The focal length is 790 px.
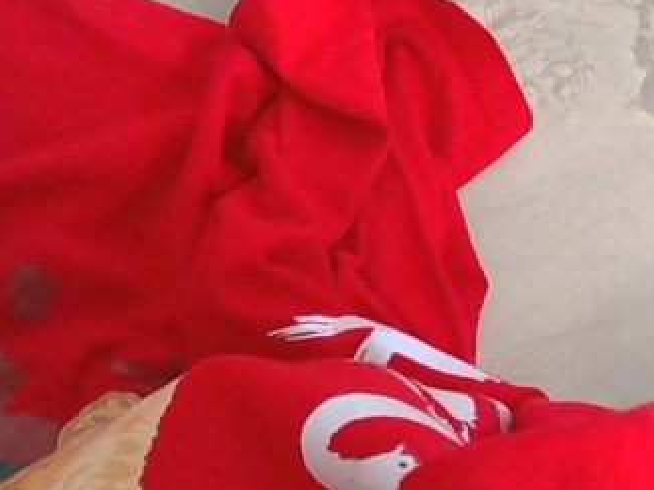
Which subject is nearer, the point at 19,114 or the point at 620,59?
the point at 19,114

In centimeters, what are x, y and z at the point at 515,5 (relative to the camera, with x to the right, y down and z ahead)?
(9.1, -11.5, 37.6)

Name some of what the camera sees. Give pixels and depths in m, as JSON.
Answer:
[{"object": "inside-out t-shirt", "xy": [108, 146], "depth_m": 0.267}]

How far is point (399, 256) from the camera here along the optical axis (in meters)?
0.287

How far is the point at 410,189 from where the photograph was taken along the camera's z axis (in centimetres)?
29.3

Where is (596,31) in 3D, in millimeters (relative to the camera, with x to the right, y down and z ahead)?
(138, -110, 394)

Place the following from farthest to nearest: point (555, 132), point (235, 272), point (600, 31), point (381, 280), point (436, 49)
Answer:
1. point (600, 31)
2. point (555, 132)
3. point (436, 49)
4. point (381, 280)
5. point (235, 272)

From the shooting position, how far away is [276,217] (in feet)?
0.844

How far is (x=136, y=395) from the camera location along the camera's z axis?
25.4 cm

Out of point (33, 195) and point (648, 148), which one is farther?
point (648, 148)

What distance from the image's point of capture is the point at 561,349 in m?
0.331

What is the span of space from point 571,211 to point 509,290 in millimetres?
56

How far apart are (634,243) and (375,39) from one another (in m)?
0.162

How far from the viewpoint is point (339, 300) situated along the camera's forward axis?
0.835ft

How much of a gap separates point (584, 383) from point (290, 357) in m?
0.158

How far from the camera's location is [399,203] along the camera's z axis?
29.0cm

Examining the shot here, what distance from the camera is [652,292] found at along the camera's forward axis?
14.22 inches

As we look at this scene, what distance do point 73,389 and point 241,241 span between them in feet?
0.223
